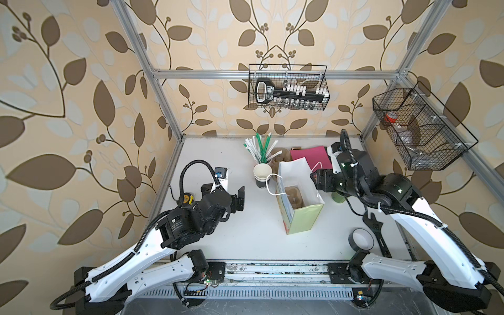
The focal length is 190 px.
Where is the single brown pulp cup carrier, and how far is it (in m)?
(293, 193), 0.955 m
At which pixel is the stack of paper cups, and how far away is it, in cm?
(261, 171), 91.7 cm
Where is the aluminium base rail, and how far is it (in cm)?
(240, 274), 76.6 cm
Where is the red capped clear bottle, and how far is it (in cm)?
(390, 117), 88.2 cm
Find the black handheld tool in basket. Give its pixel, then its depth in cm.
(265, 91), 85.3 cm
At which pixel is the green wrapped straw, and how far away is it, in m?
(263, 147), 0.975 m
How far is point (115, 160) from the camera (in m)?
0.733
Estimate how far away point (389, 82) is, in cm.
96.8
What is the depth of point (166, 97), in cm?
105.4
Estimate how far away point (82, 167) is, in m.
0.604
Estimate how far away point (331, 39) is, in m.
0.830
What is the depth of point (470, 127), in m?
0.631
